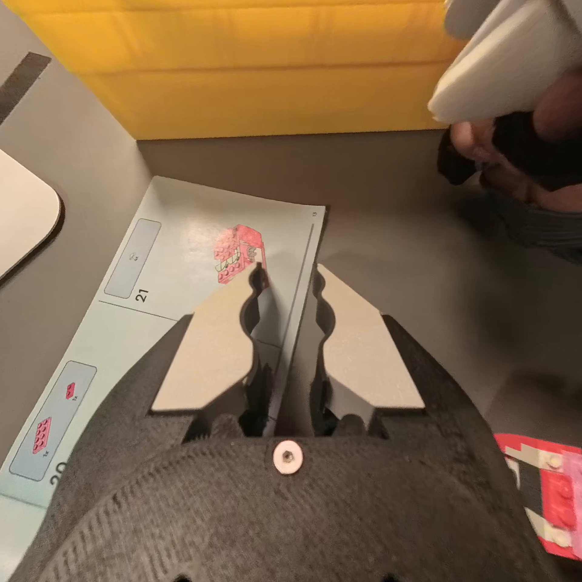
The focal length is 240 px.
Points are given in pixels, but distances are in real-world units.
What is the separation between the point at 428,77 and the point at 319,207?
9.5cm

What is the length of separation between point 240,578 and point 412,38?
20.2cm

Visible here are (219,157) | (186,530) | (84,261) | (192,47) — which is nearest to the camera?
(186,530)

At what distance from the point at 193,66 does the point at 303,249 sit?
0.377 feet

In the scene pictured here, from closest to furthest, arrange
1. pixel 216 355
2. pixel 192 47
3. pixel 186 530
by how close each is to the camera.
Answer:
1. pixel 186 530
2. pixel 216 355
3. pixel 192 47

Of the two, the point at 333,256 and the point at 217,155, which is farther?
the point at 217,155

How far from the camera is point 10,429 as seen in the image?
0.422ft

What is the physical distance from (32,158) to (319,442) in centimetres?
26.9

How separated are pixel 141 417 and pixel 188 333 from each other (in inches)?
1.18

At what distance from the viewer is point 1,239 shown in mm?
158

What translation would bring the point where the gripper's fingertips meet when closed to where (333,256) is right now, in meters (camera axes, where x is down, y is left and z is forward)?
(-0.007, -0.027, 0.005)

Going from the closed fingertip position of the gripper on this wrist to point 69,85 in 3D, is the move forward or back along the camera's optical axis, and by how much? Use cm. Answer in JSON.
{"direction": "forward", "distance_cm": 4.9}

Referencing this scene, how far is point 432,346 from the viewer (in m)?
0.141

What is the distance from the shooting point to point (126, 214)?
0.547 ft

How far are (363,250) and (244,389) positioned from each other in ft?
0.396

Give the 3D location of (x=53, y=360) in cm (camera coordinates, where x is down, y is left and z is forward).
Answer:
(3.9, 13.5, 13.9)

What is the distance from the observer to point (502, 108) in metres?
0.080

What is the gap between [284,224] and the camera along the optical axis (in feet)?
0.534

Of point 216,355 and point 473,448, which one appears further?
point 216,355

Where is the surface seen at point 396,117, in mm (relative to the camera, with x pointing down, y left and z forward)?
(-121, -74, 171)

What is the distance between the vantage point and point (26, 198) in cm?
16.6

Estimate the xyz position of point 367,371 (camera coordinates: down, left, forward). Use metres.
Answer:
(0.024, -0.023, 0.073)

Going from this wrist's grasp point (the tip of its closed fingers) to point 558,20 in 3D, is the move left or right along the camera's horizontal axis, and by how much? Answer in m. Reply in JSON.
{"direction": "right", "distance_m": 0.059}

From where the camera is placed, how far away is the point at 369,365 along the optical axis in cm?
7.5

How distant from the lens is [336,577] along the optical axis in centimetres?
3.7

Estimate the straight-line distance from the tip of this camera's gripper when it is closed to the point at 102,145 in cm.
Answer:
17.4

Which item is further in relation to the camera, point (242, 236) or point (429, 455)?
point (242, 236)
